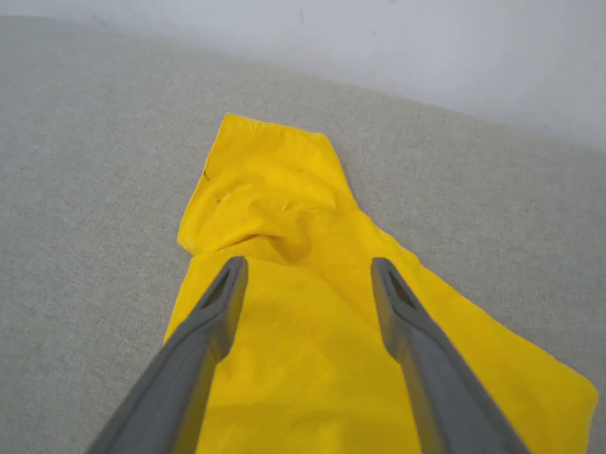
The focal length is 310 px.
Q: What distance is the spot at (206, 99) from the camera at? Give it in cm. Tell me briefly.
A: Its depth is about 34 centimeters.
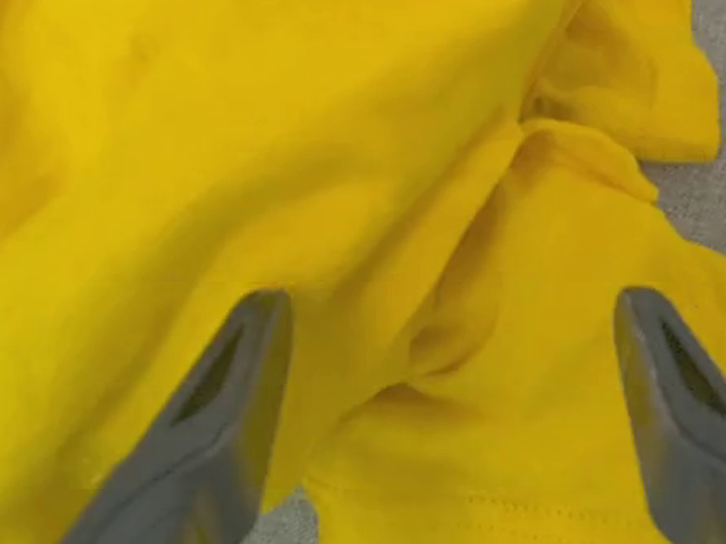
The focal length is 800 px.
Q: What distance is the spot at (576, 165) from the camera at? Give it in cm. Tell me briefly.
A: Its depth is about 16 centimeters.
